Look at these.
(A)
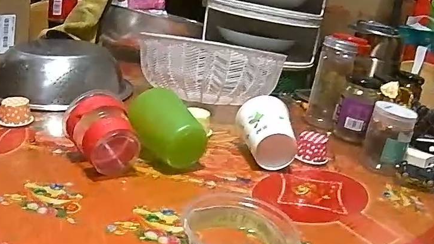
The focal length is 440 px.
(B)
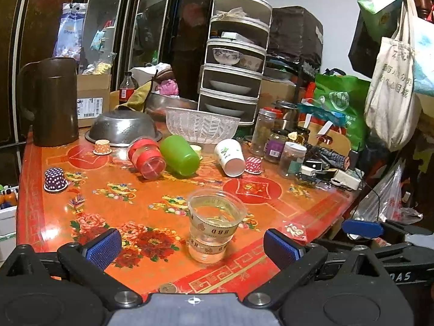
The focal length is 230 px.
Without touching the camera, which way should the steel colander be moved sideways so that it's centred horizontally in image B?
Right.
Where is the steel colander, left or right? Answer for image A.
Left.
